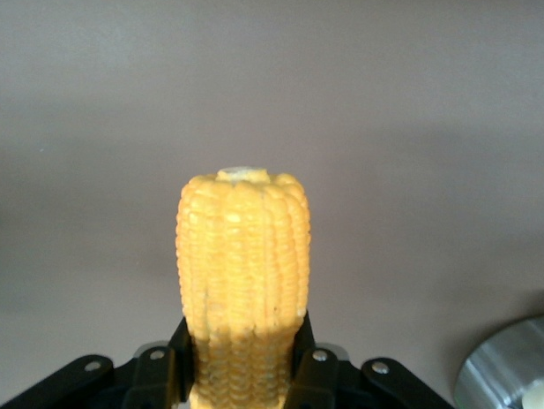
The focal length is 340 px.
1. the spot at x=231, y=299 further from lens than the spot at x=315, y=159
a) No b) Yes
a) No
2. How much distance separates the camera from the spot at x=49, y=237?
a) 43.0 centimetres b) 87.4 centimetres c) 178.0 centimetres
a) 43.0 centimetres
3. I'd like the distance from the camera to the spot at x=199, y=38.
a) 66.4 centimetres b) 34.1 centimetres
b) 34.1 centimetres
4. Work out how far the spot at x=192, y=11 is from the camera's viewpoint.
a) 33.3 centimetres b) 9.8 centimetres c) 22.1 centimetres d) 14.7 centimetres
a) 33.3 centimetres
5. Estimate the camera's range to the spot at x=473, y=363.
a) 65.3 centimetres b) 43.2 centimetres
b) 43.2 centimetres
6. distance from camera to the spot at x=263, y=231?
a) 4.0 centimetres b) 6.6 centimetres c) 11.2 centimetres d) 18.8 centimetres
c) 11.2 centimetres
